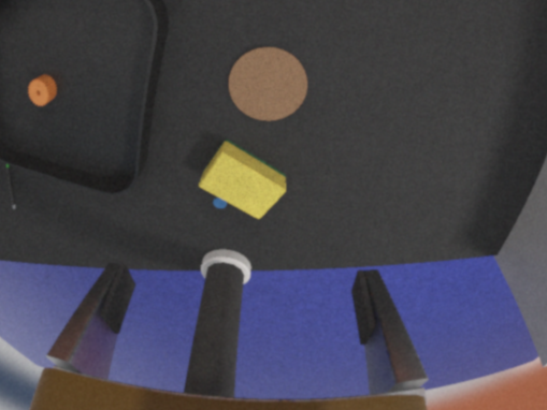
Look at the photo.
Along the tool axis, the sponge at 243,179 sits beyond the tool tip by 25.0 cm.
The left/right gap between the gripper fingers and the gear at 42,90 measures 29.9 cm to the left.
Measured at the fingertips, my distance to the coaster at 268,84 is 28.1 cm.
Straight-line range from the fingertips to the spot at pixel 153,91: 30.5 cm.
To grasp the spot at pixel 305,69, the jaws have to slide right.
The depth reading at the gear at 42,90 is 30.2 cm.
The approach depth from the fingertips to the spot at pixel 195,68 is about 28.5 cm.
